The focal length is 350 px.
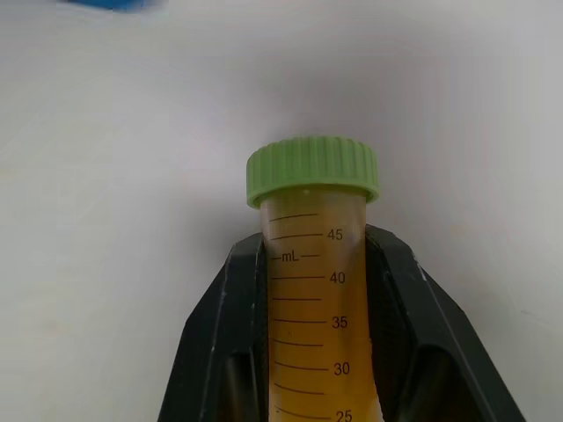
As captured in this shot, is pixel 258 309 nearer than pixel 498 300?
Yes

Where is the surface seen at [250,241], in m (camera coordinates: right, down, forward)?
(-0.007, 0.008, 0.089)

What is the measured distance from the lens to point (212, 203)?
109 mm

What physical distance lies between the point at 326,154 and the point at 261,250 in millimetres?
28

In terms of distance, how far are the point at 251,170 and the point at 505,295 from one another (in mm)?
82

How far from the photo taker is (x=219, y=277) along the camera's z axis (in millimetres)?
74

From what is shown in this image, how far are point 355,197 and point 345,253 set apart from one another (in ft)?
0.048

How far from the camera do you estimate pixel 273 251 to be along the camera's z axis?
8.6 centimetres

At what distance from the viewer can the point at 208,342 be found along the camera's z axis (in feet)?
0.200

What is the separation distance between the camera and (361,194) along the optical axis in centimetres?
8.7

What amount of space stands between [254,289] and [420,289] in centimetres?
3.2

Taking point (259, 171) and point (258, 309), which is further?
point (259, 171)

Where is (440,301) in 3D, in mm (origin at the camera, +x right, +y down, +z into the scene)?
(30, 17, 64)

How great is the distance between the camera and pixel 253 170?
90mm

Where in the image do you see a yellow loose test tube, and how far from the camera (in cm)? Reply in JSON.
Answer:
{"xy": [316, 263], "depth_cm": 8.0}

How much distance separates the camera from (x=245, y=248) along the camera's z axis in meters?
0.084

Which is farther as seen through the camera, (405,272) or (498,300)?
(498,300)

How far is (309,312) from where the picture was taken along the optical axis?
0.262 feet
